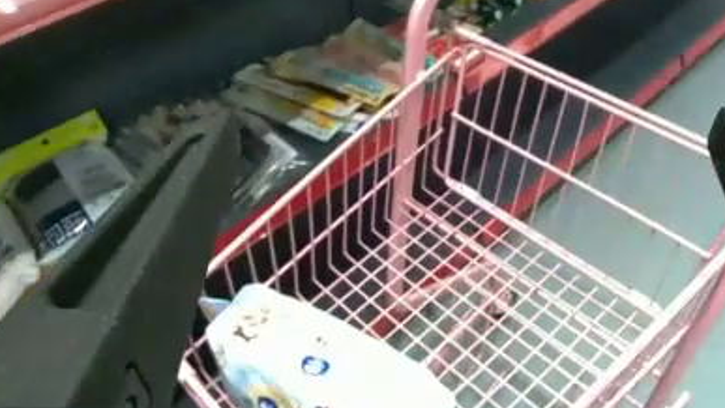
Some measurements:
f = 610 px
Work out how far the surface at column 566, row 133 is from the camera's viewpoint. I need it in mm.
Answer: I'd estimate 1417 millimeters.
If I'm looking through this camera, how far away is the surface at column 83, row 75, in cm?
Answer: 96 centimeters from the camera.
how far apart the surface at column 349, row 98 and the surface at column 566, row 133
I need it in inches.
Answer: That's roughly 25 inches.
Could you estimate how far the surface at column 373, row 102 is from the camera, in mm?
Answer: Around 1003 millimeters.
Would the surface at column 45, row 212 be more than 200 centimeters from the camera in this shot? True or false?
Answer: False.
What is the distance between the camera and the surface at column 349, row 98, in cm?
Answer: 102 centimeters from the camera.
